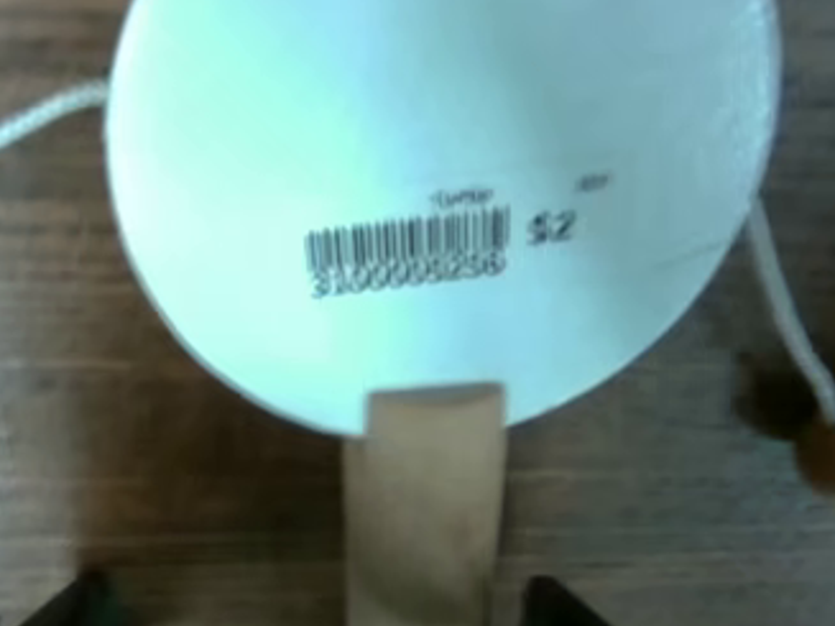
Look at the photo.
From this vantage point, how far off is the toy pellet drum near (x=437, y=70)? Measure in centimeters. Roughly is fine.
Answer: In camera coordinates, the toy pellet drum near (x=437, y=70) has a depth of 6 cm.
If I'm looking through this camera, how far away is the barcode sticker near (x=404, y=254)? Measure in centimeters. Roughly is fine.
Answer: The distance from the camera to the barcode sticker near (x=404, y=254) is 7 cm.
